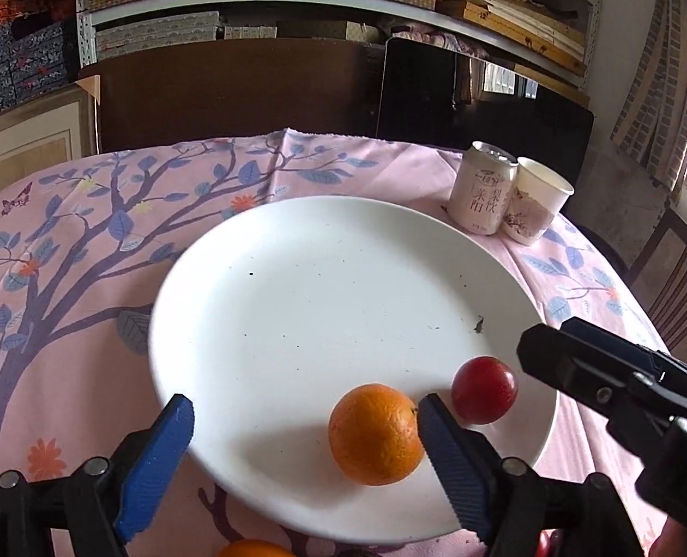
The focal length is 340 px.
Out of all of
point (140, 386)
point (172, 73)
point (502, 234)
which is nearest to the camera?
point (140, 386)

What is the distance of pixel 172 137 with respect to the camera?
0.867 metres

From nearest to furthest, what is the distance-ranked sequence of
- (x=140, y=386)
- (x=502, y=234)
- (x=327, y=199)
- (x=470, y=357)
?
(x=140, y=386), (x=470, y=357), (x=327, y=199), (x=502, y=234)

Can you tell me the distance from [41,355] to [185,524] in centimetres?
15.7

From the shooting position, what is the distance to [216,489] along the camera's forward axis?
0.132 meters

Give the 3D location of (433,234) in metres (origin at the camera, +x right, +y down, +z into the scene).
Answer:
(0.078, -0.039, 0.282)

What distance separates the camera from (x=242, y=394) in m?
0.169

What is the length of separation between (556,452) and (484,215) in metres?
0.240

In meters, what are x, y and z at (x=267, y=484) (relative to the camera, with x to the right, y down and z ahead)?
(-0.031, 0.088, 0.121)

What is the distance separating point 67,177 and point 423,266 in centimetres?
45.9

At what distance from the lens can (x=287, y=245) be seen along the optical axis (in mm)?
260

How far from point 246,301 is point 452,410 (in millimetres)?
151

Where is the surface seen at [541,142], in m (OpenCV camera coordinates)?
(0.788, -0.547, 1.081)

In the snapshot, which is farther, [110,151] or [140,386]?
[110,151]

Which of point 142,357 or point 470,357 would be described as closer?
point 142,357

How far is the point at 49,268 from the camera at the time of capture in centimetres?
21.7

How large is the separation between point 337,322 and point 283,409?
0.072m

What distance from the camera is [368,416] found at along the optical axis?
130mm

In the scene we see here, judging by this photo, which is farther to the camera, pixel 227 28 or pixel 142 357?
pixel 227 28

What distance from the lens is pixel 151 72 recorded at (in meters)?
0.737

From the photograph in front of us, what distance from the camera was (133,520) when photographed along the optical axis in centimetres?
5.1

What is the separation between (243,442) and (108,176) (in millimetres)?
376

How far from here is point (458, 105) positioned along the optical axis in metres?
0.945
